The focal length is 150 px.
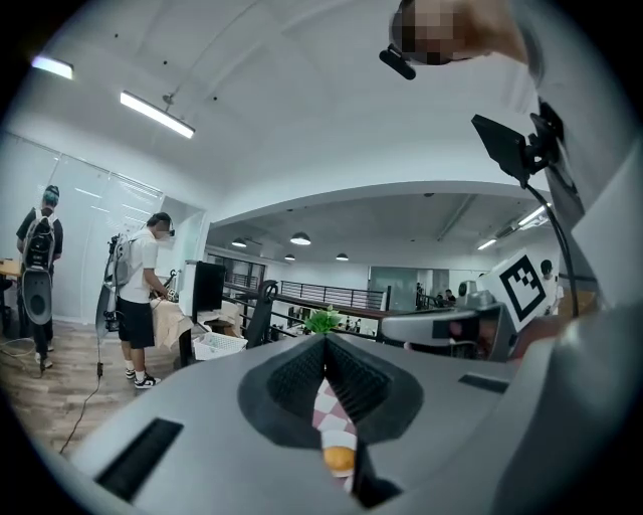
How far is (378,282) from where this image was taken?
239.22 inches

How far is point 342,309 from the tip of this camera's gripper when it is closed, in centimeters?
125.9

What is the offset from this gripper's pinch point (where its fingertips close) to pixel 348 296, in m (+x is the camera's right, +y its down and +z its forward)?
(1.154, 1.663, 6.529)

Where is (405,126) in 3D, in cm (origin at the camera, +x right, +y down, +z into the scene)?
(94.4, -150.2, 126.5)

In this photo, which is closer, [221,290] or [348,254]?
[221,290]

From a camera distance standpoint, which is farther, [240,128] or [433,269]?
[433,269]

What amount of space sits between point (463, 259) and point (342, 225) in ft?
16.128

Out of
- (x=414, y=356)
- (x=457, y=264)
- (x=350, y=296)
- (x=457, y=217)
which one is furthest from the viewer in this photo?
(x=350, y=296)

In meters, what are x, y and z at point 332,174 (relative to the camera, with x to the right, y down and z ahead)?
(0.112, -0.959, 1.603)

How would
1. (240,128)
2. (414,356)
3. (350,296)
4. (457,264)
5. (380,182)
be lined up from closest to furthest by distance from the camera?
1. (414,356)
2. (380,182)
3. (240,128)
4. (457,264)
5. (350,296)

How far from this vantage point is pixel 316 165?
1740 millimetres

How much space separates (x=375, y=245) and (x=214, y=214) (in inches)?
215.06

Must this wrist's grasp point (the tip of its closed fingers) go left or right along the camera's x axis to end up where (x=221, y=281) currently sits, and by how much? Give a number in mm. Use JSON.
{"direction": "left", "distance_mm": 1048}

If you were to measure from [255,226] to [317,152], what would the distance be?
4747 mm

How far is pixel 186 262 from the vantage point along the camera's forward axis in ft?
3.770

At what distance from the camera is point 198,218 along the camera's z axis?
273.9 cm

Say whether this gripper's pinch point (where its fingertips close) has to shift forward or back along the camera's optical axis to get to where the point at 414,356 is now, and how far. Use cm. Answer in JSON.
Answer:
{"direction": "back", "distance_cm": 4.6}

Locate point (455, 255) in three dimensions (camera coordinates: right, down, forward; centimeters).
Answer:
(511.3, -8.3, 470.8)

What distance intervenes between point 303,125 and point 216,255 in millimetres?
5661

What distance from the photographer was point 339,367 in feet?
0.271

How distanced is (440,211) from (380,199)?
1.876 meters

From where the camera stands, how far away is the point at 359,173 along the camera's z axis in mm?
1449

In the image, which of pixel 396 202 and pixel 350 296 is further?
pixel 350 296

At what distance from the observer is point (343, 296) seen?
6.749 metres

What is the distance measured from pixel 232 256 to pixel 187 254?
3.248 metres

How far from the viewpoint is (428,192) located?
1.229m

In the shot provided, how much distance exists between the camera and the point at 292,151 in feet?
6.623
